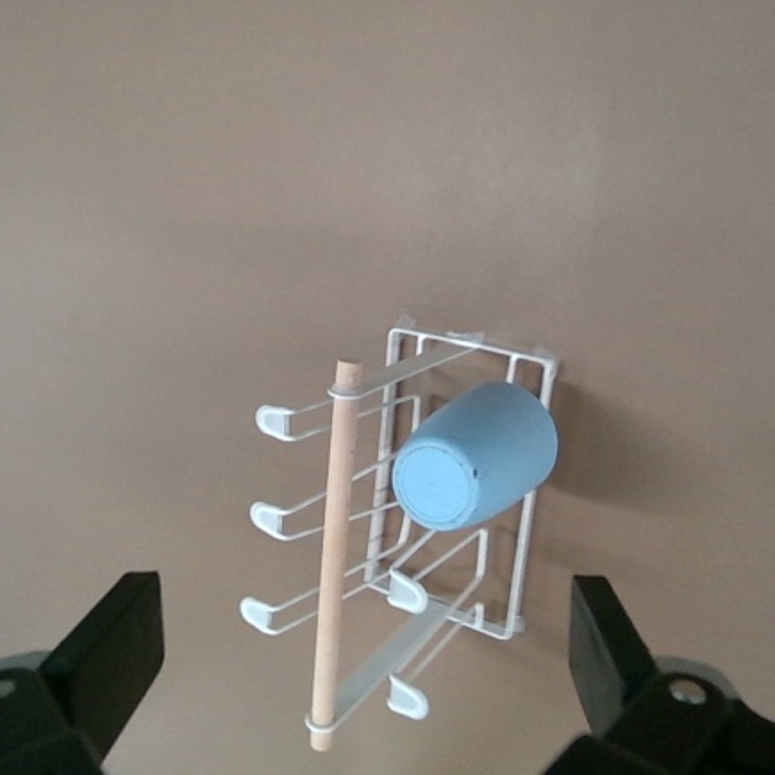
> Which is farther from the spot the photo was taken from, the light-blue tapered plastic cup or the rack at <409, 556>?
The rack
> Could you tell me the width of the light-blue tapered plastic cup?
About 6.7 cm
